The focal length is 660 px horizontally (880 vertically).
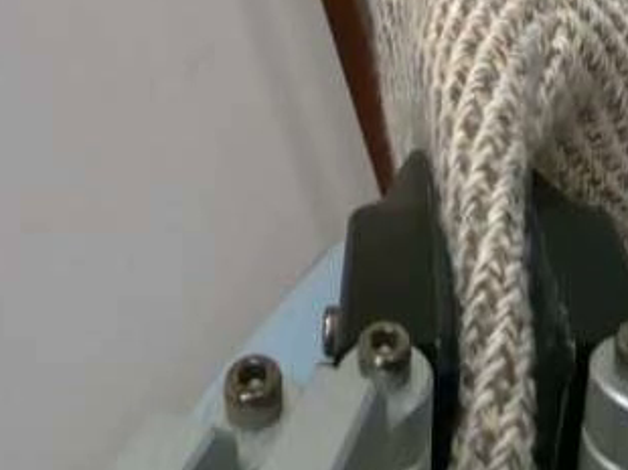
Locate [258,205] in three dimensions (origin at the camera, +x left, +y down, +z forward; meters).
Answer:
(0.058, -0.025, 0.736)

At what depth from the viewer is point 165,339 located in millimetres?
633

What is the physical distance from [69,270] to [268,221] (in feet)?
0.77

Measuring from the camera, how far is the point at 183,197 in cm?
66.0

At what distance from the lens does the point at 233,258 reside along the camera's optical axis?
703 mm

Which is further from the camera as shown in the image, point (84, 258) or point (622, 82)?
point (84, 258)

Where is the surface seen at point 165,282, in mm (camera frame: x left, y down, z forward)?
(136, 33, 638)

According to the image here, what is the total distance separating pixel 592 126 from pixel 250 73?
63.1cm

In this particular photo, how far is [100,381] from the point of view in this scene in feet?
1.91

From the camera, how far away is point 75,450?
560 millimetres

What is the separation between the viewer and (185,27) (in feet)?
2.20

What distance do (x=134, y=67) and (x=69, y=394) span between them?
0.729 feet

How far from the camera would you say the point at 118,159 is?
1.993 feet

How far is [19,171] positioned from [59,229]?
0.153 feet

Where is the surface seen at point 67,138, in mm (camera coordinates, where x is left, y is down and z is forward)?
(201, -60, 572)

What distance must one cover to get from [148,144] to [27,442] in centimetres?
21.7

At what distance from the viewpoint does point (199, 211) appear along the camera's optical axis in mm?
674

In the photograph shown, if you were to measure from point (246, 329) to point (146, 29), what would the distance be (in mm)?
247

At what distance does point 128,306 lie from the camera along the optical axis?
0.61 meters
